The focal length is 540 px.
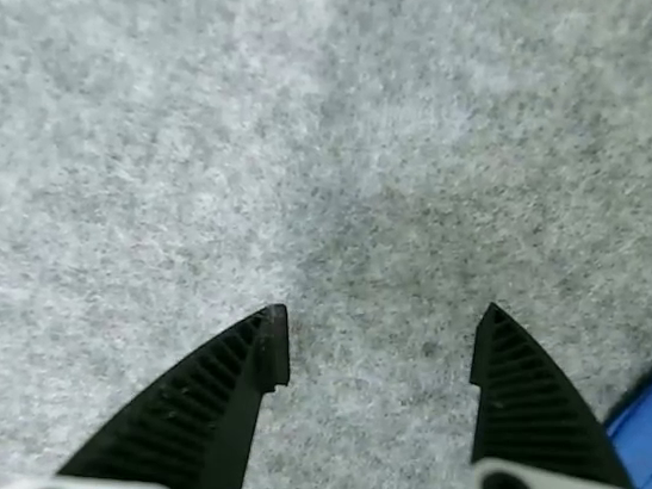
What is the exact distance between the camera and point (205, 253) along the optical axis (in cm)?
12.9

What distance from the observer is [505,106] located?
0.401 feet

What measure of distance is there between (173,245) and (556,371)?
0.086 metres

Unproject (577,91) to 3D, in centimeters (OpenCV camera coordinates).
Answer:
(5.6, -3.4, 12.2)

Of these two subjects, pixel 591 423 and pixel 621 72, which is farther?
pixel 621 72

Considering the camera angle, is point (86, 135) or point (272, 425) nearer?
point (86, 135)

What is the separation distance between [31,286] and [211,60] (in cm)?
7.0

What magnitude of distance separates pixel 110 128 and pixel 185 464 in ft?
0.247

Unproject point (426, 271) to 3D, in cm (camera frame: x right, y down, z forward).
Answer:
(2.4, 0.7, 13.4)

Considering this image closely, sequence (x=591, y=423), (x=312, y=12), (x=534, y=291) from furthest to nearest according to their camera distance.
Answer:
(x=534, y=291) > (x=312, y=12) > (x=591, y=423)

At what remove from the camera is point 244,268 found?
5.14 inches

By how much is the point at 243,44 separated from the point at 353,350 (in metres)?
0.078

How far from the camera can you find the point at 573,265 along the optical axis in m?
0.134

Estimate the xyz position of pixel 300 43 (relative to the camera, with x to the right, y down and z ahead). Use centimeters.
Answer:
(-0.5, -4.3, 11.5)

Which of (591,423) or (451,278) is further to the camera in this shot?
(451,278)

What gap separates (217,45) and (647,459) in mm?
143

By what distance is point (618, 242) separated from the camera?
5.24 inches

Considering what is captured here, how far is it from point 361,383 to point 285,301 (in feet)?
0.099

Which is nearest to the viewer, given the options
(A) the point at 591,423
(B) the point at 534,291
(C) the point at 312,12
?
(A) the point at 591,423

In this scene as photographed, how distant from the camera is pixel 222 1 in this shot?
113 millimetres

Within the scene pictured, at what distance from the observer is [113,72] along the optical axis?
0.116m

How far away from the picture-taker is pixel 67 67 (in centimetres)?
11.6

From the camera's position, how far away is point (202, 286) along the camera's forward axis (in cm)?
13.2
